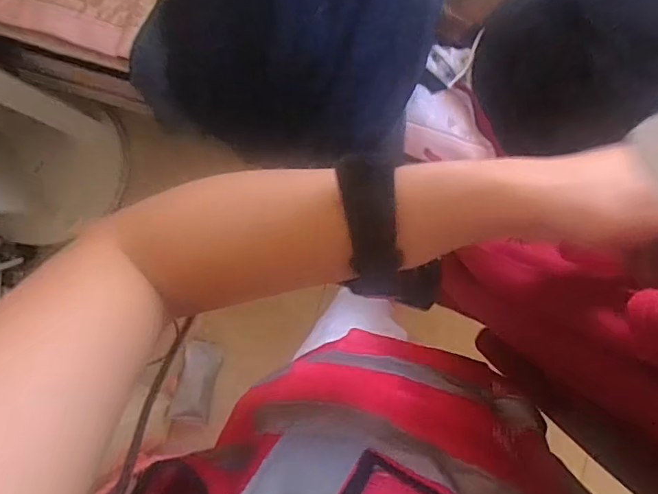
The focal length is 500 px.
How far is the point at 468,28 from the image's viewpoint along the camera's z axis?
33.23 inches

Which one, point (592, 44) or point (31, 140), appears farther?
point (31, 140)

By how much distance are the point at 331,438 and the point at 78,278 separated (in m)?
0.155

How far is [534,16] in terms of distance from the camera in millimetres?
791

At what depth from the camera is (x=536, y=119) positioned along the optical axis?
0.825m

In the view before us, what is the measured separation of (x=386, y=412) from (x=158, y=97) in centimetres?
80.4

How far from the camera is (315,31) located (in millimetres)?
801

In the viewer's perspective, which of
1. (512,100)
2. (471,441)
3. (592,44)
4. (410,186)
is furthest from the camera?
(512,100)

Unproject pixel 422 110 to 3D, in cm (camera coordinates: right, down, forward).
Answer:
(17.0, -24.6, 86.7)

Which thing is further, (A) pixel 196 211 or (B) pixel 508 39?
(B) pixel 508 39

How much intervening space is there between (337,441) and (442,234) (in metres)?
0.129

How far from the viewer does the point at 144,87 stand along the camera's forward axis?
3.102ft

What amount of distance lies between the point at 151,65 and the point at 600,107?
2.572ft

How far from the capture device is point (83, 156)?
52.82 inches

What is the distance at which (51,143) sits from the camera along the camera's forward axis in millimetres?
1278

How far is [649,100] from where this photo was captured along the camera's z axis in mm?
740

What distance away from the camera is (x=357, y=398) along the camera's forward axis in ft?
1.204

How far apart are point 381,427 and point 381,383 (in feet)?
0.273

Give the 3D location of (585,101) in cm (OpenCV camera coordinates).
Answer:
(42.8, -24.2, 77.4)

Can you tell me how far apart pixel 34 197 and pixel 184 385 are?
0.614 meters

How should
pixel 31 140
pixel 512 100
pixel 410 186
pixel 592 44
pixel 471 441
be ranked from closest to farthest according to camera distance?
pixel 410 186, pixel 471 441, pixel 592 44, pixel 512 100, pixel 31 140

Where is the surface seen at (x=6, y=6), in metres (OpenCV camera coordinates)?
(-0.562, -0.425, 0.909)

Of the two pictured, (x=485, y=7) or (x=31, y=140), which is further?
(x=31, y=140)
